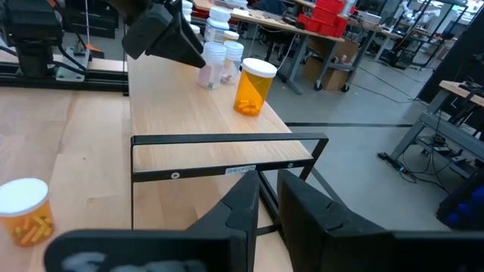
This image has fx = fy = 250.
Prompt: Estimate the camera-relative 3D coordinates of the orange medicine bottle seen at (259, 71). Units: mm. Axes: x right, y down, z forward.
Response: [20, -80, 296]

